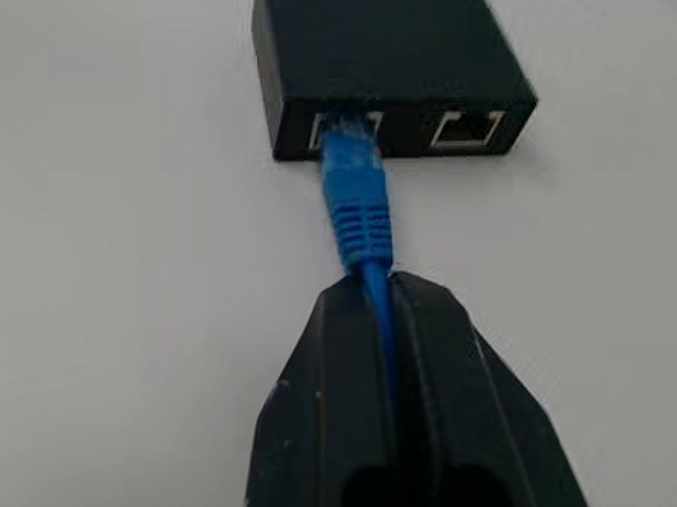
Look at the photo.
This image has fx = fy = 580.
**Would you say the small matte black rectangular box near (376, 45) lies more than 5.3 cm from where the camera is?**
yes

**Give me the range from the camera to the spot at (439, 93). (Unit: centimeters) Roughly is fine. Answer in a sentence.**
The spot at (439, 93) sits 12 cm from the camera.

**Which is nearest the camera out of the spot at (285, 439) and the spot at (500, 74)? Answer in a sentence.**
Out of the spot at (285, 439) and the spot at (500, 74), closest to the camera is the spot at (285, 439).

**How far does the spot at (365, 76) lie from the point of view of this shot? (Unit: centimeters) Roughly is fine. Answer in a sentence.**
In this image, the depth of the spot at (365, 76) is roughly 12 cm.

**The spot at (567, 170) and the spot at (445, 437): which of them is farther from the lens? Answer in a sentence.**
Between the spot at (567, 170) and the spot at (445, 437), the greater distance from the camera belongs to the spot at (567, 170).

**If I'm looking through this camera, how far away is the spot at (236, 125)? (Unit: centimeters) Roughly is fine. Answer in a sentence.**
From the viewpoint of this photo, the spot at (236, 125) is 13 cm away.

